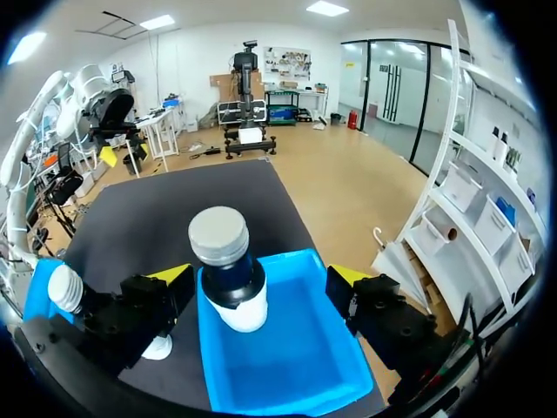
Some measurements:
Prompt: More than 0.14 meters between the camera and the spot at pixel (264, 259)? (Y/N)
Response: Y.

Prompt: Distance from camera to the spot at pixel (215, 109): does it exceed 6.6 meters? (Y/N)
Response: N.

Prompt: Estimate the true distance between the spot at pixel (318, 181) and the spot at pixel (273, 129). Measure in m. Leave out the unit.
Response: 1.87

